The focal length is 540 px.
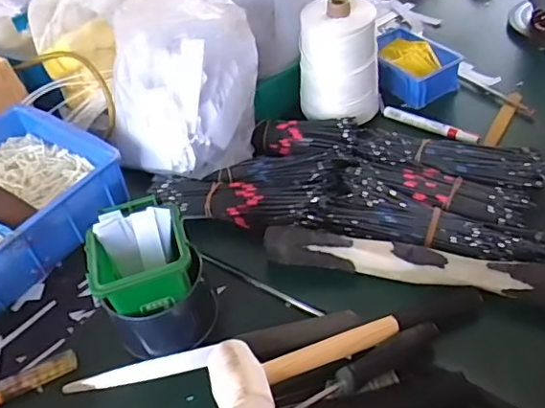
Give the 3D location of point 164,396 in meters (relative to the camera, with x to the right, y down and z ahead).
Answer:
(-0.099, 0.177, 0.516)

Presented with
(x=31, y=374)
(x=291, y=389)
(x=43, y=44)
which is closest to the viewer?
(x=291, y=389)

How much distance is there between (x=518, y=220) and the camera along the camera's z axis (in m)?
0.567

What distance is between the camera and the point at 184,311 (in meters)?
0.524

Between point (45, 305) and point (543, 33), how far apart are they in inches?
33.79

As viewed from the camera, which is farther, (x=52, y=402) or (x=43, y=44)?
(x=43, y=44)

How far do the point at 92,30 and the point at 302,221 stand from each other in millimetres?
444

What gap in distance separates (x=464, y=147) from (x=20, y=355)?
0.546m

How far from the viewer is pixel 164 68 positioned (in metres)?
0.666

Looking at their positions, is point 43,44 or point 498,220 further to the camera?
point 43,44

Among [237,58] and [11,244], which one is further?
[237,58]

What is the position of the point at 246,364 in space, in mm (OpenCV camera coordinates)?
(-22, 137, 473)

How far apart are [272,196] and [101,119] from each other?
306mm

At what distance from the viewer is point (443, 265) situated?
0.529m

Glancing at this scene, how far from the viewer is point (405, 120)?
76.2cm

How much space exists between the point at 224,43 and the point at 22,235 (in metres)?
0.311

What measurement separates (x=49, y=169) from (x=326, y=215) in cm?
35.7

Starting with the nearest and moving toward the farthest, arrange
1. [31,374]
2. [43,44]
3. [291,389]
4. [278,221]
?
[291,389] → [31,374] → [278,221] → [43,44]

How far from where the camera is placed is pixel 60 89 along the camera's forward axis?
2.705 ft

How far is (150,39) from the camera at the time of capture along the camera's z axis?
669 millimetres

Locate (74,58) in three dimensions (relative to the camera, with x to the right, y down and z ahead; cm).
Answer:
(-28.2, -20.8, 78.9)

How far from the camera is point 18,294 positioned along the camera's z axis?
0.625 m

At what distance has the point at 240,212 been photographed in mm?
632
